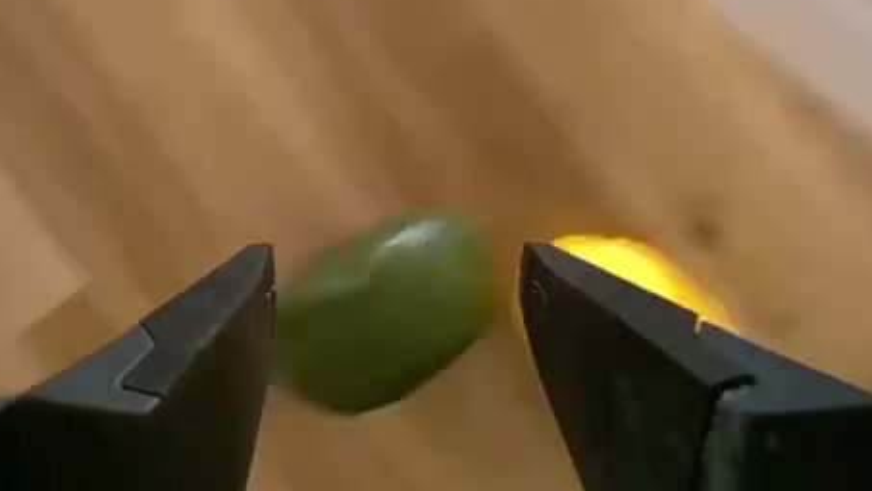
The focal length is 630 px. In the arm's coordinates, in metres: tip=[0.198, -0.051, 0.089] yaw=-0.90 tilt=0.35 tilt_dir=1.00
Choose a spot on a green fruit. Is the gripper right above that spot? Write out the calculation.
Green fruit: pixel (387, 305)
Where the gripper would land: (416, 221)
Gap right in the image ≈ -0.006 m
Gap up in the image ≈ -0.021 m
Image right, in the arm's axes = (cos(yaw), sin(yaw)) = (cos(-0.90), sin(-0.90)) = (0.622, -0.783)
Image up, in the arm's axes = (-sin(yaw), cos(yaw)) = (0.783, 0.622)
Move = gap right · image right + gap up · image up = -0.006 · (0.622, -0.783) + (-0.021) · (0.783, 0.622) = (-0.020, -0.008) m
Goal = tip + move = (0.198, -0.051) + (-0.020, -0.008) = (0.178, -0.059) m
Distance to move = √((-0.020)² + (-0.008)²) = 0.022 m
Lined up (within 0.02 m)? 0.022 ≥ 0.02, so no
